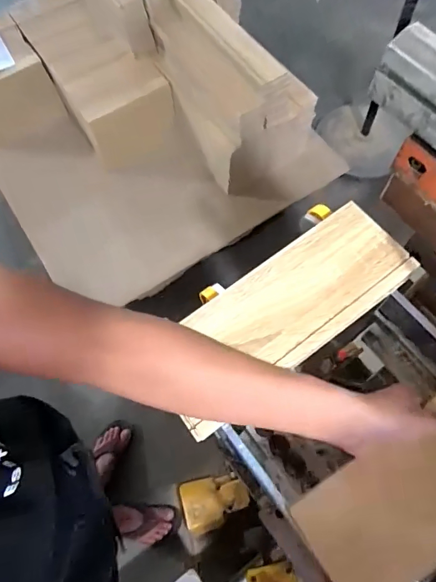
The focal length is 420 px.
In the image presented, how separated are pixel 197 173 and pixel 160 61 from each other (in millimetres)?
419

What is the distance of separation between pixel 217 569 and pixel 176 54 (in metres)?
1.667

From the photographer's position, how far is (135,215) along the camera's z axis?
170.0cm

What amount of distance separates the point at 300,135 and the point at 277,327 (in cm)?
139.5

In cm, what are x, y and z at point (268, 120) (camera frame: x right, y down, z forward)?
(16.8, -57.0, 142.5)

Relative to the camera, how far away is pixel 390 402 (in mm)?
413

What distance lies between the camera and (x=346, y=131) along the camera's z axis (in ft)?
5.721

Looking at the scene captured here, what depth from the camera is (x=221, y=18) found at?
4.619 ft

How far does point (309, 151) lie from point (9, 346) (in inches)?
64.31

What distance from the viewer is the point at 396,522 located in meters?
0.428

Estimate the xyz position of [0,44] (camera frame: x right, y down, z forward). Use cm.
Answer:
(-75.3, -85.3, 146.8)

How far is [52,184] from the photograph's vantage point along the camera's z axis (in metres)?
1.688

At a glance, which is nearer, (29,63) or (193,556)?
(193,556)

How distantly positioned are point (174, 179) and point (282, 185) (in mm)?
487

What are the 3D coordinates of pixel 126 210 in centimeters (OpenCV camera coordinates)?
(-36.5, -32.1, 169.9)

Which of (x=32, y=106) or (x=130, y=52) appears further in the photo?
(x=32, y=106)

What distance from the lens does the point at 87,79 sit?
60.55 inches

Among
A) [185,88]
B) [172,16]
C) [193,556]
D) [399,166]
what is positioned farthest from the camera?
[185,88]

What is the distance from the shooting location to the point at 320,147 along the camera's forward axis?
5.546ft

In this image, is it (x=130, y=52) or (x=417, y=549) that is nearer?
(x=417, y=549)

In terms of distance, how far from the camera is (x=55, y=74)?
152.7 cm

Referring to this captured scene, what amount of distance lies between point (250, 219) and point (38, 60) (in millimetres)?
950

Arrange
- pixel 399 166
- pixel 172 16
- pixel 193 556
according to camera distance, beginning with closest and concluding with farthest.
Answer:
1. pixel 399 166
2. pixel 193 556
3. pixel 172 16
